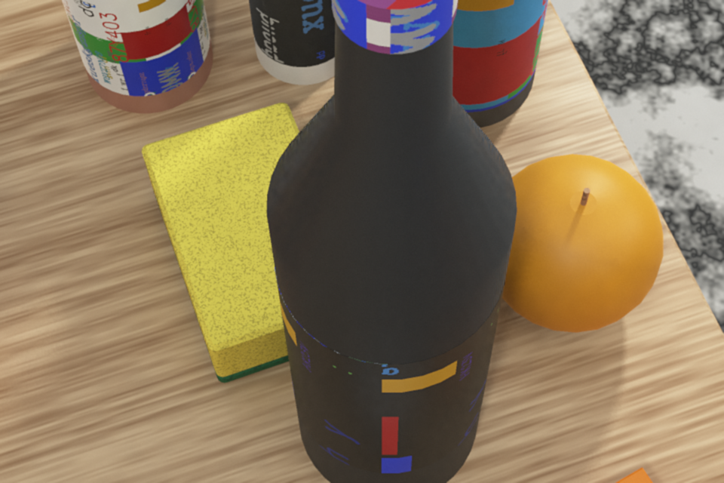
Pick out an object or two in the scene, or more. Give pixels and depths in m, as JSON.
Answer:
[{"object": "sponge", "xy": [226, 232], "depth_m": 0.573}]

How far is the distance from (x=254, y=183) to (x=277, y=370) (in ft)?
0.268

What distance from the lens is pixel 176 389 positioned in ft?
1.909

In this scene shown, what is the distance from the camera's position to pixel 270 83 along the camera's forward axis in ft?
2.147

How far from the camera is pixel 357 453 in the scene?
0.507m

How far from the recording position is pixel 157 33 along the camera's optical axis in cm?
59.6

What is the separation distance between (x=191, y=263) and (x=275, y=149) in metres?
0.065

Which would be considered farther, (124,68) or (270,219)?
(124,68)

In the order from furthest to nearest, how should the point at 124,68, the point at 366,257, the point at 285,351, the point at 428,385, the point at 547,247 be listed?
1. the point at 124,68
2. the point at 285,351
3. the point at 547,247
4. the point at 428,385
5. the point at 366,257

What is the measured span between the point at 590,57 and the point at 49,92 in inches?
36.70

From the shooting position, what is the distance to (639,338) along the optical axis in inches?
23.24

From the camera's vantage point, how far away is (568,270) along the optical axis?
1.766ft

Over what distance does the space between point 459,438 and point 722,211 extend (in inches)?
37.10

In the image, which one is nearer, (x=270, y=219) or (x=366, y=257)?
(x=366, y=257)

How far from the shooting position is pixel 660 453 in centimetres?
56.6

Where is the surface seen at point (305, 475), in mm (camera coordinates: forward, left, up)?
(563, 23, -97)

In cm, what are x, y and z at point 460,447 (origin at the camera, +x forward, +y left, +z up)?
(53.3, -3.9, -8.1)

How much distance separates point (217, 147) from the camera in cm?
59.3
